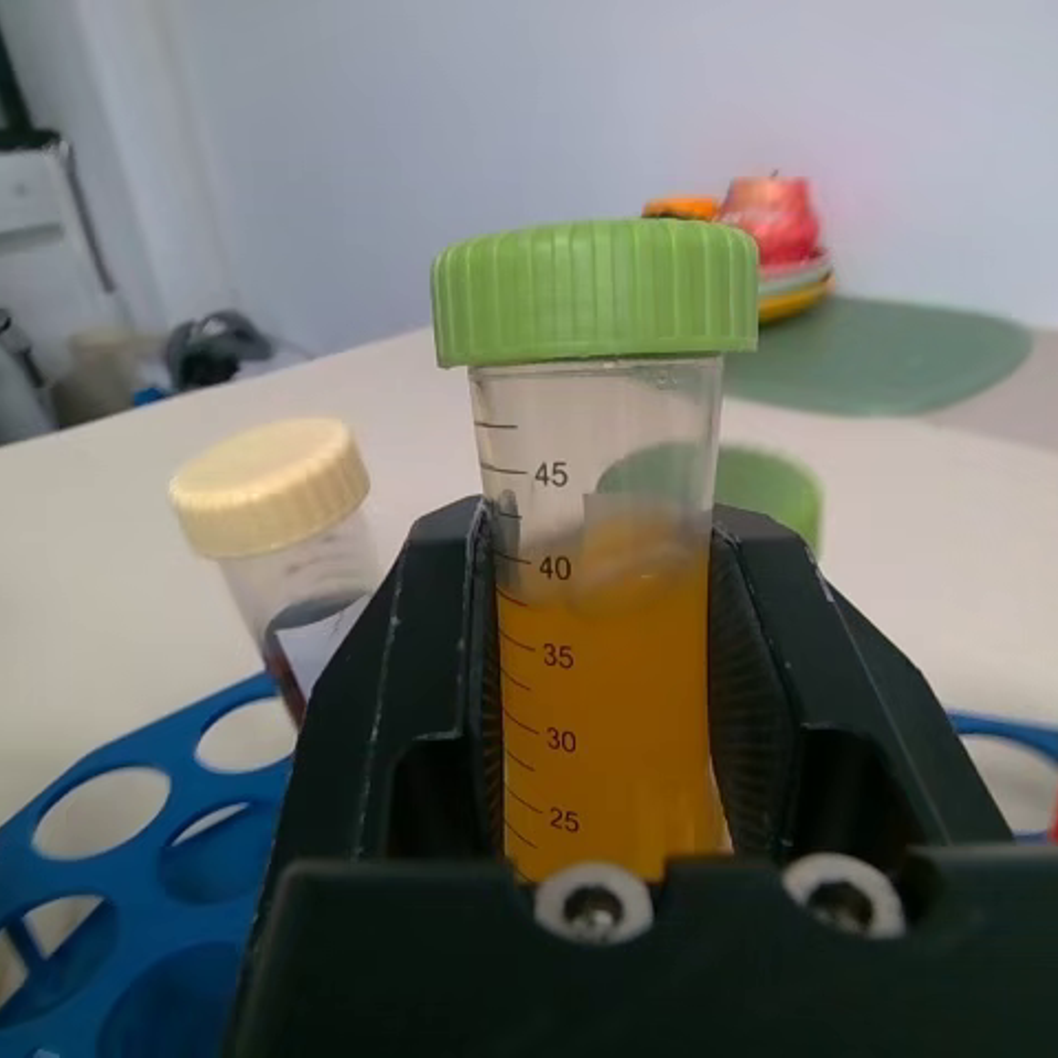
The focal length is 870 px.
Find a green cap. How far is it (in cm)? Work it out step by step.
Location: (594, 287)
Endpoints: (432, 299), (758, 281)
Apparent span = sqrt((758 - 432)**2 + (299 - 281)**2) = 326 px
True span ~ 3.0 cm
Distance from the camera = focal length * true span / apparent span = 870 * 3.0 / 326 = 8.0 cm
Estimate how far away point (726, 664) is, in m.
0.084
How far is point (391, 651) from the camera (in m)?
0.071
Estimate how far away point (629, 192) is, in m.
0.726
